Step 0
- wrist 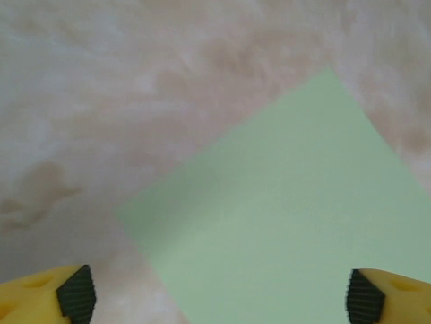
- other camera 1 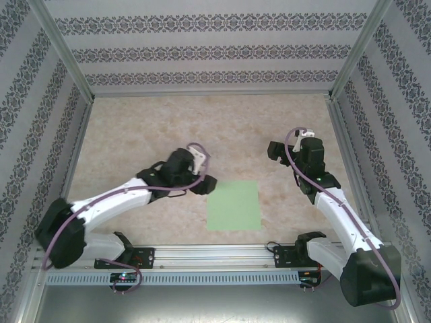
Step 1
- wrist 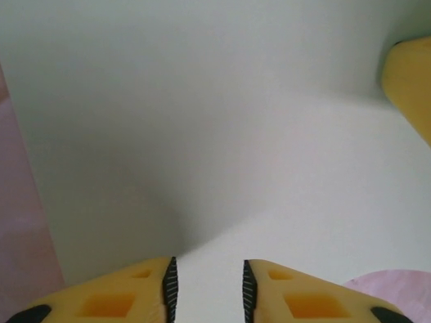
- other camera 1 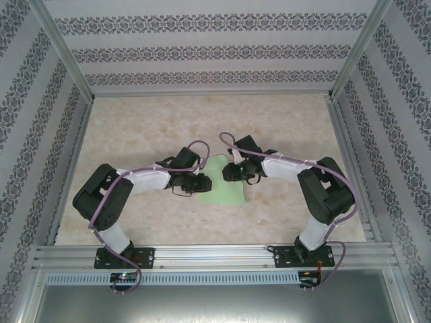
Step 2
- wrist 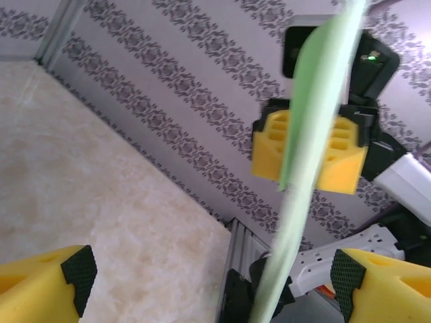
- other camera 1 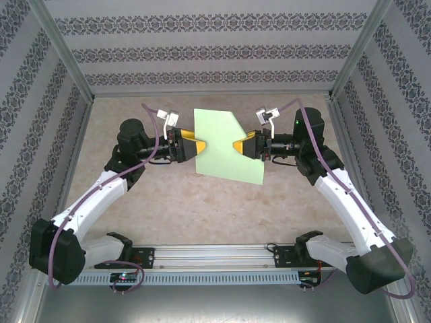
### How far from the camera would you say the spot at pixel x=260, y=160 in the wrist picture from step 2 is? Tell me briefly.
Roughly 0.185 m.

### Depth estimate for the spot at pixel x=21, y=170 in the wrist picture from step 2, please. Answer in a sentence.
The camera is 0.443 m from the spot at pixel x=21, y=170 in the wrist picture from step 2.

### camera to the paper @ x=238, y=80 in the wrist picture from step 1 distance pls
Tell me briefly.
Estimated at 0.097 m.

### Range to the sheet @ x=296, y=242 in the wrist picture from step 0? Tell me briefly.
0.232 m, roughly.

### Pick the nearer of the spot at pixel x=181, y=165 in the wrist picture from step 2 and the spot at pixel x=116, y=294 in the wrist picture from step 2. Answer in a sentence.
I'd say the spot at pixel x=116, y=294 in the wrist picture from step 2.

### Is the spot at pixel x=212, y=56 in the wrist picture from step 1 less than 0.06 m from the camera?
no

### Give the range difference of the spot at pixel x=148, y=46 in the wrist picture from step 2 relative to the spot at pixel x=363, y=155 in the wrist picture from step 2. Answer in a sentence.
That's about 0.537 m.

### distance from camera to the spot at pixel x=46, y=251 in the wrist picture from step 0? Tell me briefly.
Close to 0.192 m.

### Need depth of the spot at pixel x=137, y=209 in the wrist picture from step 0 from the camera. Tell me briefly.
0.211 m or so.

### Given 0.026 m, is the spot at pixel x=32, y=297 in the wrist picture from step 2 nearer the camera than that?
no

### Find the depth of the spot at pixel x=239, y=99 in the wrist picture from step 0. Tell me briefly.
Estimated at 0.248 m.

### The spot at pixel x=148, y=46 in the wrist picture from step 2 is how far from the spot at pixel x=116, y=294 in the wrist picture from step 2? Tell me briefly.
Roughly 0.595 m in a straight line.

